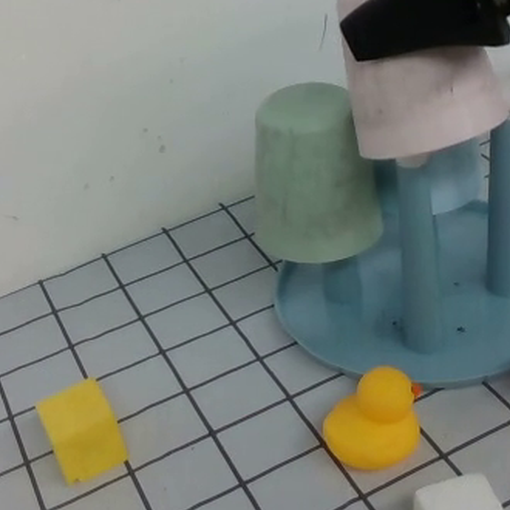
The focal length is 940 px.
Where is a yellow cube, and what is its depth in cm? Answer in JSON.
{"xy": [76, 416], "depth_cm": 50.3}
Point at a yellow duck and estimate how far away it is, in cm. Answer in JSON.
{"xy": [371, 431], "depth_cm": 48.3}
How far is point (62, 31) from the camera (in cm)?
60.9
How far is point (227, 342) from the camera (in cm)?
59.3
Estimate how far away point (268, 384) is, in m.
0.555
